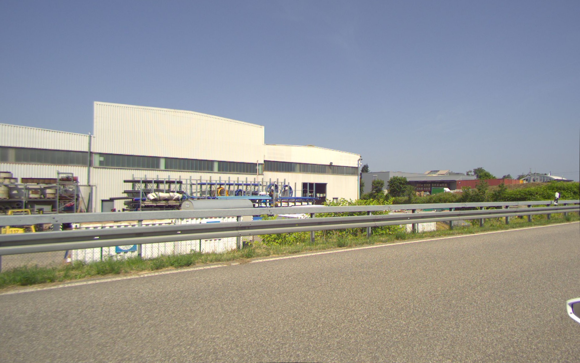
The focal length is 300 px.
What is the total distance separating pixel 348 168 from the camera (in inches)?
2066

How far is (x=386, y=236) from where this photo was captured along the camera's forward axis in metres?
8.10

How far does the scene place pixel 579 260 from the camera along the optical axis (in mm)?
6138

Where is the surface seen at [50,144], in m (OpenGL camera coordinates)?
(-23.68, 3.70, -29.15)

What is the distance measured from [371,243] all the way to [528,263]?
3047mm

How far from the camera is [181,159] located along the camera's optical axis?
119 ft

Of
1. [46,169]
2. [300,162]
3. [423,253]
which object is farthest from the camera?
[300,162]

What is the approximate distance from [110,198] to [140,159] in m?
5.06

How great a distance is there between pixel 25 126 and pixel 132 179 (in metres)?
10.1

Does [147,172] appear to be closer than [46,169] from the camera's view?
No

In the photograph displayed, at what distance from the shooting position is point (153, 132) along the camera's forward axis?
34418 millimetres

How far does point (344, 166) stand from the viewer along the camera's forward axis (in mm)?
51810

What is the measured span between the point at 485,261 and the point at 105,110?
36.3 meters

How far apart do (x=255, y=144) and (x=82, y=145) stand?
19943 millimetres

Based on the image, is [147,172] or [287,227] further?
[147,172]

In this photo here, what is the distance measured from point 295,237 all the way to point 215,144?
31593mm

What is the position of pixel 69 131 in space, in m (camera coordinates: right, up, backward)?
(-22.48, 5.04, -29.94)

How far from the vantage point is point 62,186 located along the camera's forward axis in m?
24.6

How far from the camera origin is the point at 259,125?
139 ft

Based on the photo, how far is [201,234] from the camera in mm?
5901

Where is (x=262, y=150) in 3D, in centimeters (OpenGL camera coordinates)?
(-425, 451, -4249)

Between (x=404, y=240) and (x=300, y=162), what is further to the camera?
(x=300, y=162)

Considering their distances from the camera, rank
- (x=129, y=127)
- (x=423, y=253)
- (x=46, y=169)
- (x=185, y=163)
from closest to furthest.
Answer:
(x=423, y=253) → (x=46, y=169) → (x=129, y=127) → (x=185, y=163)
